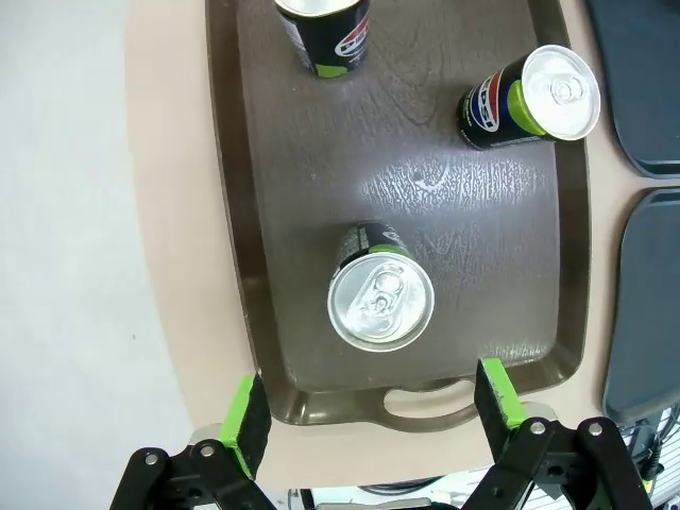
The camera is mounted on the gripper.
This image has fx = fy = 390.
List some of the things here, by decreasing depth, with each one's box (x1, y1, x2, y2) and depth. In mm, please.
dark blue tray: [602, 188, 680, 424]; 328 mm
brown serving tray: [207, 0, 590, 431]; 297 mm
black soda can: [275, 0, 370, 79]; 186 mm
black soda can: [327, 221, 435, 353]; 184 mm
black soda can: [456, 45, 600, 150]; 163 mm

